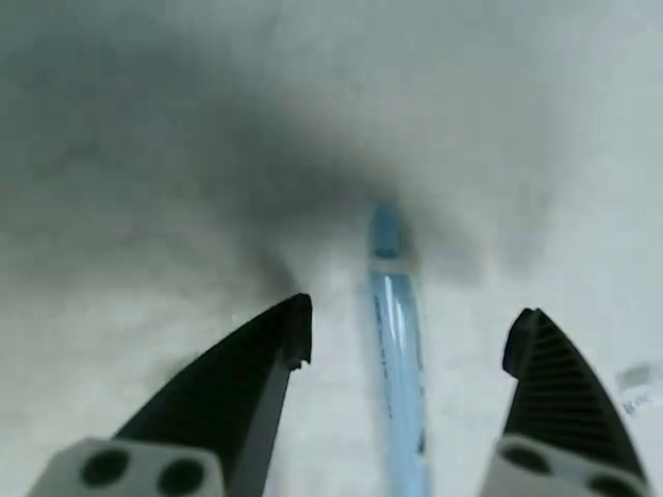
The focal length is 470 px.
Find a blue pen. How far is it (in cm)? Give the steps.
Pixel: (397, 341)
Edges: (381, 353), (420, 349)
Size in pixels = √((420 − 381)² + (353 − 349)²) = 39 px
Physical size ≈ 1.3 cm
Depth = focal length × physical size / size in pixels = 470 × 1.3 / 39 = 15.7 cm
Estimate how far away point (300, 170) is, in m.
0.13
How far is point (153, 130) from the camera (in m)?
0.12
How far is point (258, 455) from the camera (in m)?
0.10
